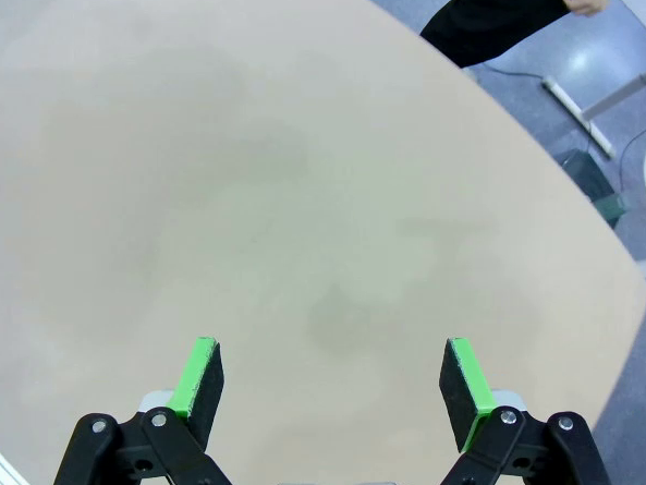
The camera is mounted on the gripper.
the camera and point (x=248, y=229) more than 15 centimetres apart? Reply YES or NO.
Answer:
YES
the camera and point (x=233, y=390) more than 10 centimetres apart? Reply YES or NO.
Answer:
YES
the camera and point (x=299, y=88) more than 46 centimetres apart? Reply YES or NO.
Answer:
NO
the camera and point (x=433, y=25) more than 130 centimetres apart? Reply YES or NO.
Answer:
NO
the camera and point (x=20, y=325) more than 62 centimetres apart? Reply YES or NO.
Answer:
NO
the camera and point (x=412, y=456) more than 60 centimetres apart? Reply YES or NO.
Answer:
NO
